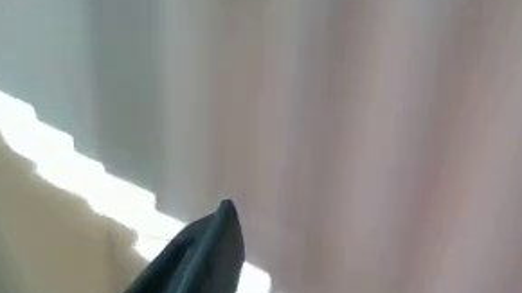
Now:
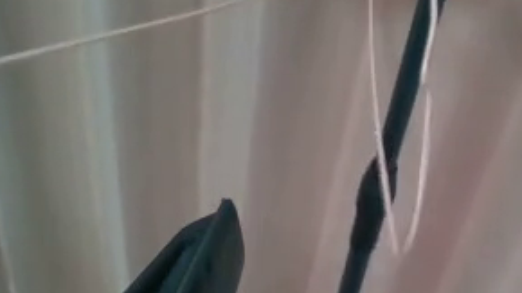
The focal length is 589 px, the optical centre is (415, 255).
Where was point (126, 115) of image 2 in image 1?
[432, 66]
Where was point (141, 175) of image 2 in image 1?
[427, 132]
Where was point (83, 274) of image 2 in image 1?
[344, 230]
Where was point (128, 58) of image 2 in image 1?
[452, 3]
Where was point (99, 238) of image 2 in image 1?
[369, 195]
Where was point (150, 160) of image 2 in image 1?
[441, 117]
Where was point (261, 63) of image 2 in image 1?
out of view
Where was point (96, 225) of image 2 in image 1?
[369, 182]
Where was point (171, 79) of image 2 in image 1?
[488, 28]
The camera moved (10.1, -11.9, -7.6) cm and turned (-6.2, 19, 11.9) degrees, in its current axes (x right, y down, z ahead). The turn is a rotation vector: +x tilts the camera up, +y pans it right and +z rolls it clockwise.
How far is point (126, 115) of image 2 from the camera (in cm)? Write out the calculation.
In image 1: (432, 66)
Lens distortion: small
Without the rotation = (432, 66) rotated by (6.2, -19, -11.9) degrees = (177, 1)
Disparity in y = 1 − 115 = -114 px
Pixels from centre = 1 − 255 = -254 px
Depth = (focal length × move down − pixels from centre × move ahead) / disparity = (589 × (-11.9) − (-254) × (-7.6)) / (-114) = (-7009.1 − 1930.4) / (-114) = -8939.5 / (-114) = 78.4 cm
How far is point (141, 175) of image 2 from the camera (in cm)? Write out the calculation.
In image 1: (427, 132)
Lens distortion: small
Without the rotation = (427, 132) rotated by (6.2, -19, -11.9) degrees = (188, 76)
Disparity in y = 76 − 175 = -99 px
Pixels from centre = 76 − 255 = -179 px
Depth = (focal length × move down − pixels from centre × move ahead) / disparity = (589 × (-11.9) − (-179) × (-7.6)) / (-99) = (-7009.1 − 1360.4) / (-99) = -8369.5 / (-99) = 84.5 cm
